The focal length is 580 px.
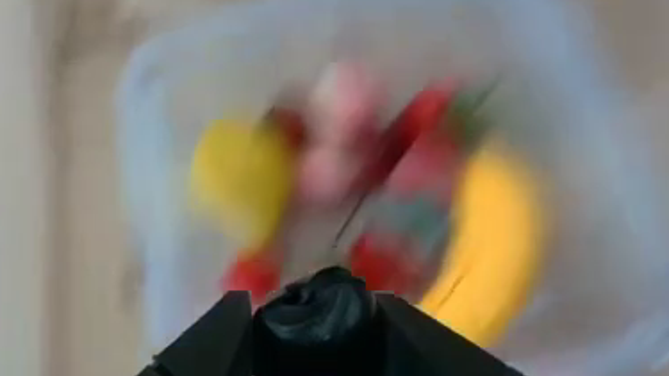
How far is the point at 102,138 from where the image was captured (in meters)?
0.326

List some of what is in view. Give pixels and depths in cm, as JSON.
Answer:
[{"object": "small dark round berry", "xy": [313, 348], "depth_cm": 9.5}]

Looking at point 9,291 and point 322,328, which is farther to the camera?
point 9,291

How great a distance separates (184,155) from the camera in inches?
12.42

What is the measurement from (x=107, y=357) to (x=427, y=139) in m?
0.188

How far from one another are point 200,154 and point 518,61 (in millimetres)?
163

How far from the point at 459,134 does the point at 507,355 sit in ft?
0.327

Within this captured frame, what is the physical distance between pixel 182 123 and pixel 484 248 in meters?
0.177

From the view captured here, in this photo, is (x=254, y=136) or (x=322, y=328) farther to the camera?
(x=254, y=136)

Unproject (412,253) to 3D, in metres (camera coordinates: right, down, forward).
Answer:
(0.032, 0.028, 0.251)

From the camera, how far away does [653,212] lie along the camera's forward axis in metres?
0.267

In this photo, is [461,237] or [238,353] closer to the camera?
[238,353]

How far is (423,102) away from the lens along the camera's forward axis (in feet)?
0.946

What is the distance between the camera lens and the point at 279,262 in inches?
10.07

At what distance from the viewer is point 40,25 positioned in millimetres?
358

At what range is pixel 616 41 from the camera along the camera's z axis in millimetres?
301

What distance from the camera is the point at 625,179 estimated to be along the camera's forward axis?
0.274 m

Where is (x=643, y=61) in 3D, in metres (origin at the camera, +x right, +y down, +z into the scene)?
(0.143, -0.059, 0.295)
